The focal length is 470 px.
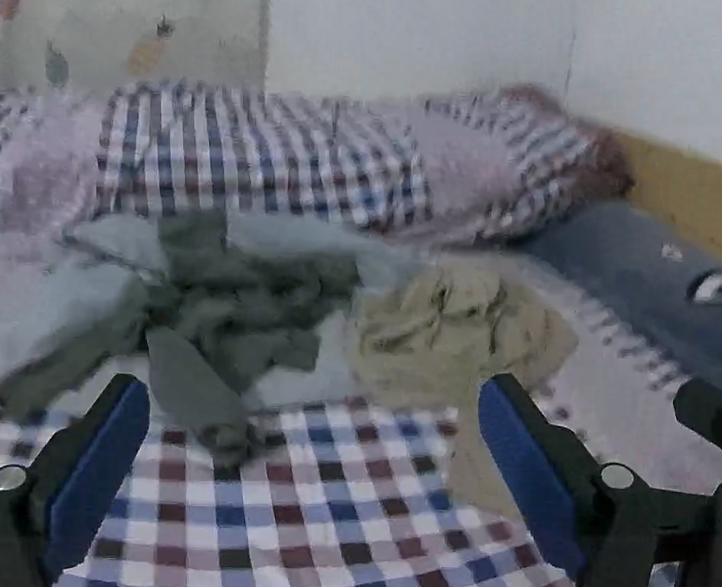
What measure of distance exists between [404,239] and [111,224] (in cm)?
56.7

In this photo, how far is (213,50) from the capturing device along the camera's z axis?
108.8 cm

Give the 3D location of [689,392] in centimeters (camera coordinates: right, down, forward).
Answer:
(13.2, 4.2, 15.2)

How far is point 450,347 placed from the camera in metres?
0.603

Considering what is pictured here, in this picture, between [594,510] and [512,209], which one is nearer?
[594,510]

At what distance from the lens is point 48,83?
0.967 m

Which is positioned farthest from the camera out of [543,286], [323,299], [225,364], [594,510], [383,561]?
[543,286]

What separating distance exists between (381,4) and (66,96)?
0.894m

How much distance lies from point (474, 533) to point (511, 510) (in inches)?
2.29

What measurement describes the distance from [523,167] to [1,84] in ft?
4.539

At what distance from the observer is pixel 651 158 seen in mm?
1114

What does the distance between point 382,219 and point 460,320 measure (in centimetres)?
33.0

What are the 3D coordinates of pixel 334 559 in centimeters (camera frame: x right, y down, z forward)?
(-1.5, 21.5, 33.7)

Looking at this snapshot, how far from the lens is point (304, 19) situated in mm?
1127

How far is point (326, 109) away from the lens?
102.5cm

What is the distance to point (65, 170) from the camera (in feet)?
2.189

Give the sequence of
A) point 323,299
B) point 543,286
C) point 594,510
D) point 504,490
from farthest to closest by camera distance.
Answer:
1. point 543,286
2. point 323,299
3. point 504,490
4. point 594,510

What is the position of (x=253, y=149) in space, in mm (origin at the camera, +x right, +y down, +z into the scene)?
(-199, -268, 833)

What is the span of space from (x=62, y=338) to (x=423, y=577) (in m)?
0.460

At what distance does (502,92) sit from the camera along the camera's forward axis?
1.278 m

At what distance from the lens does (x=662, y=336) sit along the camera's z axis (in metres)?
0.782

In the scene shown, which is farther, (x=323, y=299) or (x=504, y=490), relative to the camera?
(x=323, y=299)

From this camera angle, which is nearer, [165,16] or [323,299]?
[323,299]
